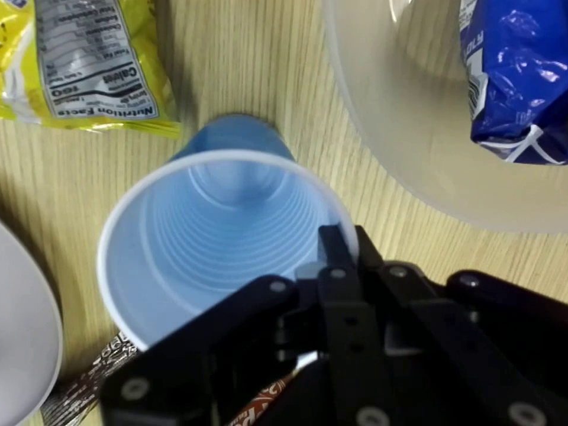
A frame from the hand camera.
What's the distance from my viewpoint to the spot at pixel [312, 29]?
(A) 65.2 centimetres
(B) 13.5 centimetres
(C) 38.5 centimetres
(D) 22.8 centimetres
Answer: D
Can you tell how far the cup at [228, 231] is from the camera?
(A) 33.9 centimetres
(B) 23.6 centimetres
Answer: B
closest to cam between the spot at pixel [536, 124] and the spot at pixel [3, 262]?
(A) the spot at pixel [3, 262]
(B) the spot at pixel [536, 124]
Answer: B
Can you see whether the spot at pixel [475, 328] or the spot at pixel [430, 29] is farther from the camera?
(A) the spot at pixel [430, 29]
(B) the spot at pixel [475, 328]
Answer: A
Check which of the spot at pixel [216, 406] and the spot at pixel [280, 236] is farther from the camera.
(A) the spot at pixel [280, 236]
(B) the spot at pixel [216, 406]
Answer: A
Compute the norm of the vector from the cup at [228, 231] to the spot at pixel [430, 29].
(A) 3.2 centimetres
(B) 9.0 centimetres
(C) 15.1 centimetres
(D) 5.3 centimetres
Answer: C
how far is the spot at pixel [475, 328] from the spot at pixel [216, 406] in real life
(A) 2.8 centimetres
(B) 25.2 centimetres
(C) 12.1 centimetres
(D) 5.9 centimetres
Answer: D
